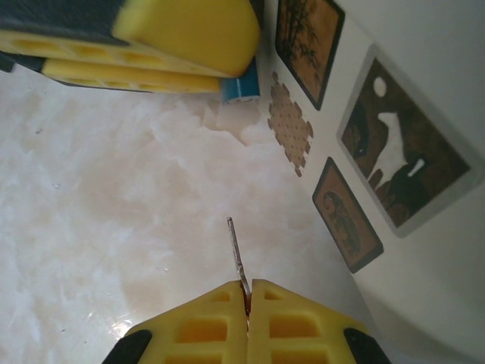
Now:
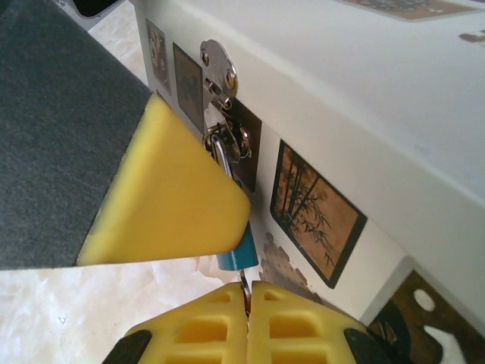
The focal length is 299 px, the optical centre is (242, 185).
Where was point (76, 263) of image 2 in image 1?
moved
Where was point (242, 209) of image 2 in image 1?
moved
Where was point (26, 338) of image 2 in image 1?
[20, 206]
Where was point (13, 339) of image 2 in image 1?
[5, 207]
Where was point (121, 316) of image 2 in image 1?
[121, 176]
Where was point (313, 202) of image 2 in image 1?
moved
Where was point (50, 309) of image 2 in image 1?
[41, 178]
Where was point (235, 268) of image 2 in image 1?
moved
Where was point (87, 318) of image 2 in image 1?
[83, 181]
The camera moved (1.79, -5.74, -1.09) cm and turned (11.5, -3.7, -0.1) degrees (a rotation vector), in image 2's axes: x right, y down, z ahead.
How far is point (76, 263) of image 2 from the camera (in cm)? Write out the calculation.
Match in image 1: it moved, so can't triangulate
Depth by eye ≈ 5.2 cm
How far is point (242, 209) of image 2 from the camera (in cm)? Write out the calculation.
Match in image 1: it moved, so can't triangulate
Depth by eye ≈ 7.8 cm
